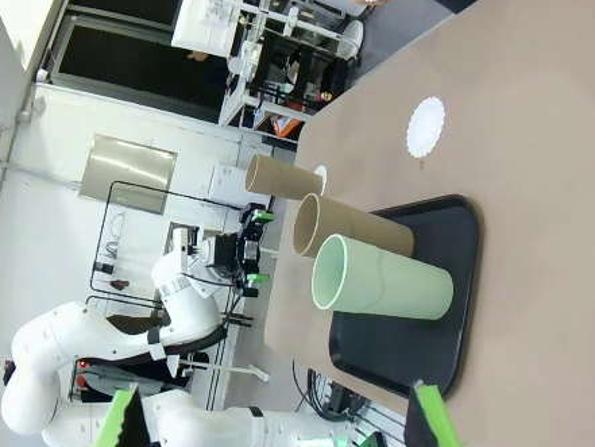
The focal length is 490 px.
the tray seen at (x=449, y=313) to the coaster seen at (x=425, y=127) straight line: 297 millimeters
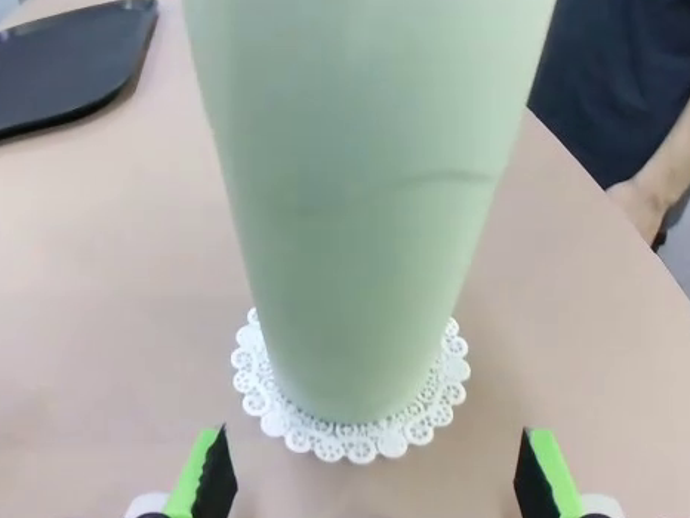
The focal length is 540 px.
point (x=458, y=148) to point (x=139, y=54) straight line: 428 millimeters
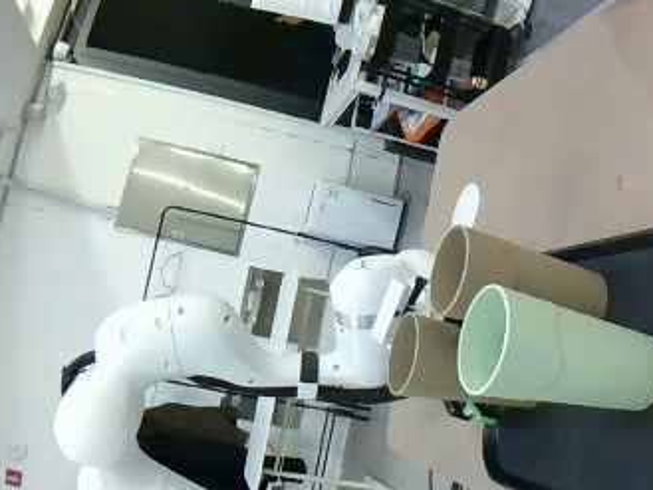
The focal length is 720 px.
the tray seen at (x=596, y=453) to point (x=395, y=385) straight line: 216 millimeters
